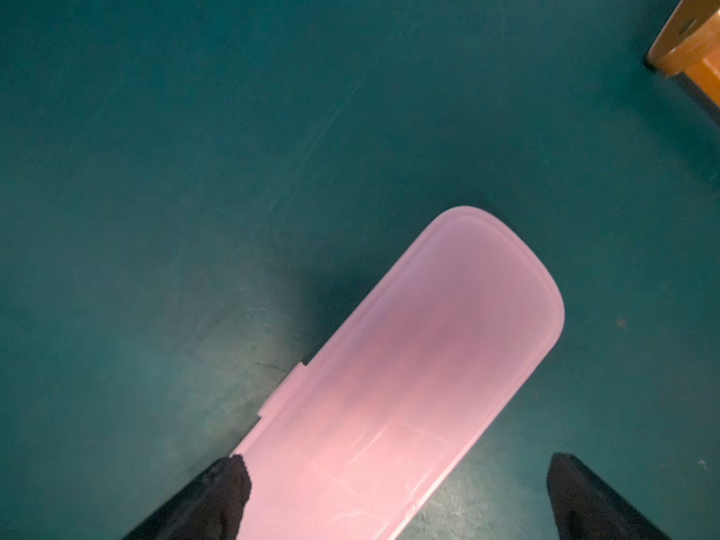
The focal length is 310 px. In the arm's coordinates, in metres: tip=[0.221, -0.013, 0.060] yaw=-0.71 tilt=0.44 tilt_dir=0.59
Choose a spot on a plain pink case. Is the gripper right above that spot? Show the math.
Plain pink case: at (416, 367)
Where the gripper would land: (385, 399)
Offset right in the image: about 0.014 m
Offset up in the image: about 0.013 m
Image right, in the arm's axes = (cos(yaw), sin(yaw)) = (cos(-0.71), sin(-0.71)) = (0.758, -0.652)
Image up, in the arm's axes = (-sin(yaw), cos(yaw)) = (0.652, 0.758)
Move = offset right * image right + offset up * image up = 0.014 * (0.758, -0.652) + 0.013 * (0.652, 0.758) = (0.019, 0.001) m
Target = tip + move = (0.221, -0.013) + (0.019, 0.001) = (0.240, -0.012) m
Distance to move = sqrt(0.019^2 + 0.001^2) = 0.019 m
Lined up (within 0.02 m)? 0.019 < 0.02, so yes
